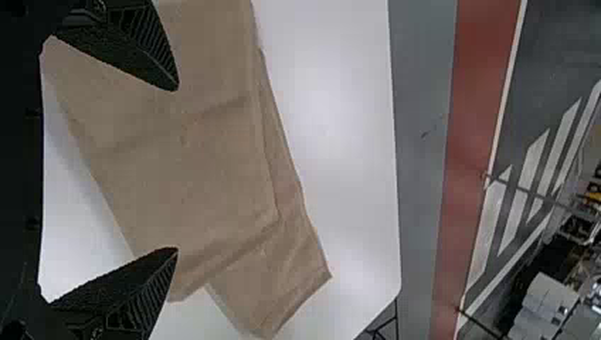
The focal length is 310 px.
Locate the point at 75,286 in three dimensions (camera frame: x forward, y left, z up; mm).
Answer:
(311, 230, -121)

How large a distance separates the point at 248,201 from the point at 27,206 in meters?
0.29

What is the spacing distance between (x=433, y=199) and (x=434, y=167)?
0.35 meters

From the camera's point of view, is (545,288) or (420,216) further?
(545,288)

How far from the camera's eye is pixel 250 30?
1.010 feet

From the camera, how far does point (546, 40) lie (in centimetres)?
277.6

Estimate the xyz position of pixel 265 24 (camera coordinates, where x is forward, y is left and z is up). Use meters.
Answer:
(0.319, 0.036, 0.150)

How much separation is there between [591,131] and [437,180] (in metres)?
5.06

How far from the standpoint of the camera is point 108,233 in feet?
1.01

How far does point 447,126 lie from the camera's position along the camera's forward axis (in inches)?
90.75

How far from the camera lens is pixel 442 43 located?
186.8 cm

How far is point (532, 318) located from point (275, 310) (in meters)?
9.30

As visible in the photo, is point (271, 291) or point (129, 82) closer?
point (129, 82)

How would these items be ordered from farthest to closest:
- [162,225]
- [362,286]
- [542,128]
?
[542,128] → [362,286] → [162,225]

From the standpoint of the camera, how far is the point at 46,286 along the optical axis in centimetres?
29.3

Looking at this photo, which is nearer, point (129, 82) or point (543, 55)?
point (129, 82)

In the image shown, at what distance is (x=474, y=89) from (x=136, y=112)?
8.495 feet

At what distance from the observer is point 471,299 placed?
5.00 m

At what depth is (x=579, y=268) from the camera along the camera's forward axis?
7.01 m

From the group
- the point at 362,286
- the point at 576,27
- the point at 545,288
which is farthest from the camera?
the point at 545,288

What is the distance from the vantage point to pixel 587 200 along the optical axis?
6804 mm

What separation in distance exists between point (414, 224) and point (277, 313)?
93.57 inches

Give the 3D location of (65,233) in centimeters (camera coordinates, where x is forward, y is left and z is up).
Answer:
(28.6, 22.1, -6.1)
